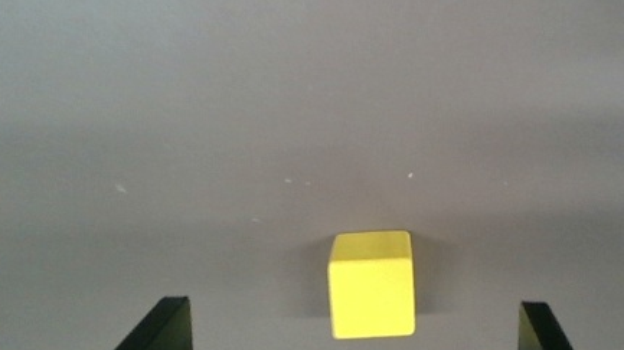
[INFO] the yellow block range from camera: 328 mm
